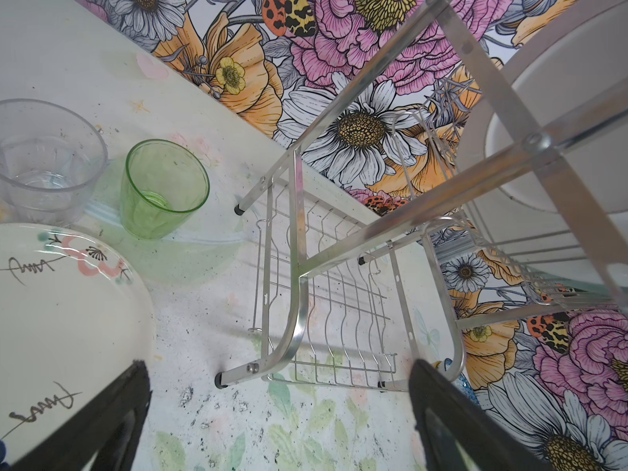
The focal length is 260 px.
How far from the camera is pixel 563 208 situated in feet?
0.405

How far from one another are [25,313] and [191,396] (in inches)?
6.62

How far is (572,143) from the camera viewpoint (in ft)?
0.434

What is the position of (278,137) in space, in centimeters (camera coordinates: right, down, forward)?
(-8.4, -21.2, 59.7)

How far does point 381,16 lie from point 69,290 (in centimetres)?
54.8

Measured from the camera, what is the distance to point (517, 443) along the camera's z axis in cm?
6.9

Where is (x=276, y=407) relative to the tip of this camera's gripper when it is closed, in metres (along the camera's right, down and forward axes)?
(-0.036, 0.154, 0.241)

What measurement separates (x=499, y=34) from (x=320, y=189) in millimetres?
390

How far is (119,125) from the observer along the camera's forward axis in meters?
0.326

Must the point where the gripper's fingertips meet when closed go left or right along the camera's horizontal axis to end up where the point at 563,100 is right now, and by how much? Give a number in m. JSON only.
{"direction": "right", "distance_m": 0.185}

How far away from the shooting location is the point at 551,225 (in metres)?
0.190

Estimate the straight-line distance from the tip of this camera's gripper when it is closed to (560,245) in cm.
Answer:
19.4

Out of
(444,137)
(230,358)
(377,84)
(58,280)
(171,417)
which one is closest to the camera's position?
(58,280)

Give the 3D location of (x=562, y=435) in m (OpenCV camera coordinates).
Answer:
(0.533, 0.404, 0.667)

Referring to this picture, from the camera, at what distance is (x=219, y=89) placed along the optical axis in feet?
1.650

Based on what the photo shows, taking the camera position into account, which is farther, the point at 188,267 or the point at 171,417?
the point at 188,267

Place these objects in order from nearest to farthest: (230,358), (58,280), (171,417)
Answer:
1. (58,280)
2. (171,417)
3. (230,358)

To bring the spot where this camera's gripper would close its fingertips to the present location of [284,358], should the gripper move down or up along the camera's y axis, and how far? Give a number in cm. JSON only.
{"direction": "down", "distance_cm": 4.6}

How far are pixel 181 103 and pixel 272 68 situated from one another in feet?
0.584

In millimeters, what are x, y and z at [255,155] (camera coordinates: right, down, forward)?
(-117, -147, 503)

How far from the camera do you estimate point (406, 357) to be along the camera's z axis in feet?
1.930

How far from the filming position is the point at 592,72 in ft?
0.642

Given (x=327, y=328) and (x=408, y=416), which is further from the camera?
(x=408, y=416)

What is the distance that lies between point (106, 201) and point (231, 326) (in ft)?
0.678

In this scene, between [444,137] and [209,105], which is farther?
[444,137]

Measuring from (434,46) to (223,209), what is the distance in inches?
17.43

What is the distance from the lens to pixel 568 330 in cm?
71.7
